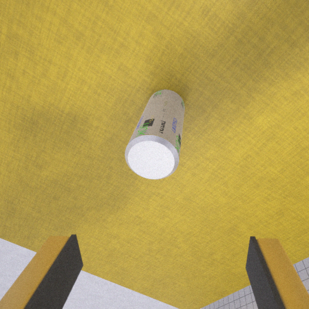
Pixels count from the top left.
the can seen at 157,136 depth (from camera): 20.1 centimetres
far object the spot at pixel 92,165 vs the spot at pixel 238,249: the spot at pixel 238,249
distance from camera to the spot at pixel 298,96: 28.2 centimetres
